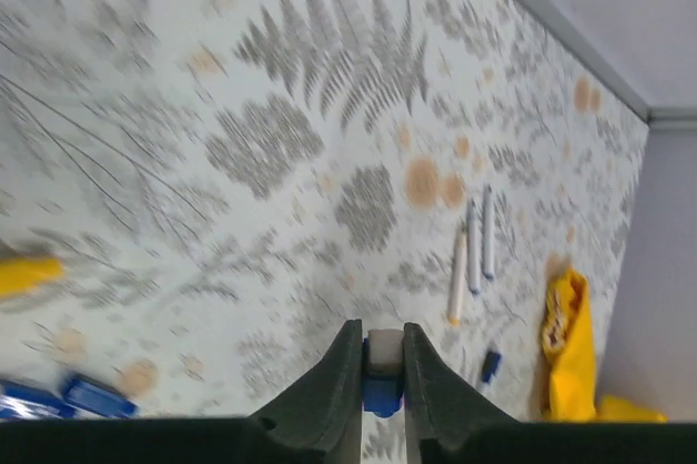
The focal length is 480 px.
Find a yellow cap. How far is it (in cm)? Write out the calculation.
Pixel: (1, 278)
Edges: (3, 260), (11, 294)
Span in the image = √((11 − 3)² + (294 − 260)²) = 35 px
Real span ≈ 1.4 cm
Distance = focal length × real span ÷ span in the image = 480 × 1.4 ÷ 35 = 19.2 cm
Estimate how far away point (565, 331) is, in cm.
57.3
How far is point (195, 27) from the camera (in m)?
0.23
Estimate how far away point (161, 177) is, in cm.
23.5
